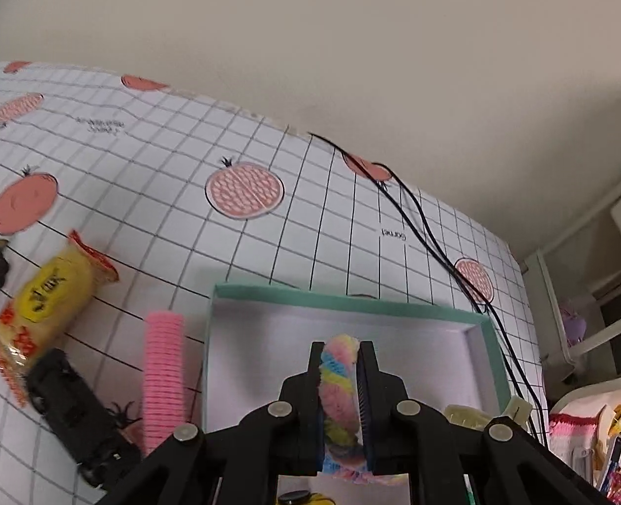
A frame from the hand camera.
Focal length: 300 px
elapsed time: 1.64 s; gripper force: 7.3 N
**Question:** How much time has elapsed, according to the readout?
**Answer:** The elapsed time is 1.64 s.

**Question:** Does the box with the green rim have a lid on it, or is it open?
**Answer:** The box is open at the top.

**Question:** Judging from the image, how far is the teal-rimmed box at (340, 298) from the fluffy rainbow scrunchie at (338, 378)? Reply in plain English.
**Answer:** Around 92 millimeters.

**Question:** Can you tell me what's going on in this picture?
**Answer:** A black robotic gripper holds a fluffy multicoloured item over a white box with a green rim, on a table covered with a fruit-patterned grid cloth and a few small items.

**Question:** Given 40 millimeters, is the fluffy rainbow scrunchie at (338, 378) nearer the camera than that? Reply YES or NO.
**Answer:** NO

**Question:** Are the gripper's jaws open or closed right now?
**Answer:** Closed around a fluffy item

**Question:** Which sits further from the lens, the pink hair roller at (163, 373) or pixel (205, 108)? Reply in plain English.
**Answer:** Pixel (205, 108) sits farther back.

